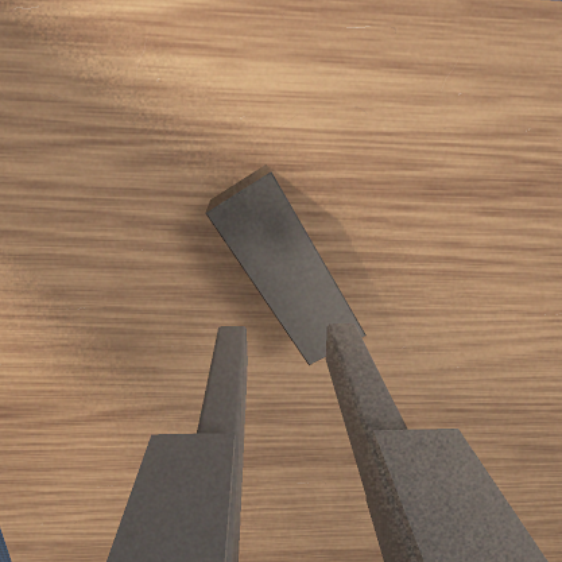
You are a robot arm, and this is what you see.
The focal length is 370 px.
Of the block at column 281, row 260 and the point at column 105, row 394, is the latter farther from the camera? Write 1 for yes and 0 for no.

1

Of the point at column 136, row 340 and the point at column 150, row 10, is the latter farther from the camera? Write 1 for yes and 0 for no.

0

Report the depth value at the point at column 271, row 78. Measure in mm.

233

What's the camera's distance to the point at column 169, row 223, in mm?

262

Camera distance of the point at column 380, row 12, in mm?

227

